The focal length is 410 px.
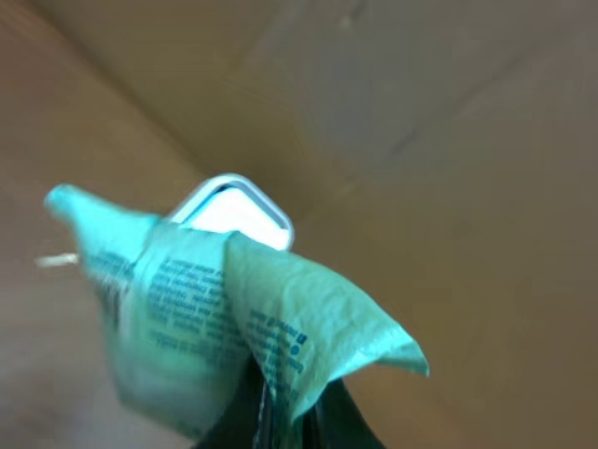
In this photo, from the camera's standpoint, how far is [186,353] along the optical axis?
0.337 feet

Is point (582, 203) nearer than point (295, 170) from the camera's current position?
Yes

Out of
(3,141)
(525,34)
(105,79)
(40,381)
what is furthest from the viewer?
(105,79)

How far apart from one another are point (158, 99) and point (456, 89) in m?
0.290

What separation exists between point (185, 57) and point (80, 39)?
5.17 inches

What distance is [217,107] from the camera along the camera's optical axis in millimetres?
389

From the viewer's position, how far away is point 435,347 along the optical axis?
1.496ft

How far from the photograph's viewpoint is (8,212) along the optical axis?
12.19 inches

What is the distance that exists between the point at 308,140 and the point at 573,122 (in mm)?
199

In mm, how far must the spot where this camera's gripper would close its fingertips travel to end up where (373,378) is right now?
399

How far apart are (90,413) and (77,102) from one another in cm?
27.8

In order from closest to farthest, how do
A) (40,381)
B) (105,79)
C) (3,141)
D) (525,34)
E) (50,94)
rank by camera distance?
(525,34), (40,381), (3,141), (50,94), (105,79)

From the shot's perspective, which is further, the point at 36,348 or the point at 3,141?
the point at 3,141

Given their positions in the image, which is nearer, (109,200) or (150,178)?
(109,200)

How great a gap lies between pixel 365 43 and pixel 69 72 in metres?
0.291

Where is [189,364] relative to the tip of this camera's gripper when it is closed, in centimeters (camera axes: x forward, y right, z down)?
(0.8, -2.5, 0.1)

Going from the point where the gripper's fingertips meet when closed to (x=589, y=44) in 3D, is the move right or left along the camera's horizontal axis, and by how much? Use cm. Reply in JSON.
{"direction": "right", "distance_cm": 17.5}

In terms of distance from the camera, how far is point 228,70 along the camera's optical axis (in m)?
0.359

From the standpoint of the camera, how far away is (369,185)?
1.204 ft

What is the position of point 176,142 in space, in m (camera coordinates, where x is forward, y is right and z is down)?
(0.430, -0.132, -0.088)

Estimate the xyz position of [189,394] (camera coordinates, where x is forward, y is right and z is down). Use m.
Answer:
(0.104, -0.028, 0.044)

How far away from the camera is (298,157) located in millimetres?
383

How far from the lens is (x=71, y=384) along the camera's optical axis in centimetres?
29.0

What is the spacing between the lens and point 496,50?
0.864 ft

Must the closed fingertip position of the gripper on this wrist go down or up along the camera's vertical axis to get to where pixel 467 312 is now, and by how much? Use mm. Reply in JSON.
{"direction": "down", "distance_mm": 53}

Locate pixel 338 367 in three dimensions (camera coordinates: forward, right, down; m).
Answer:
(0.076, 0.007, 0.027)

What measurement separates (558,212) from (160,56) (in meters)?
0.370
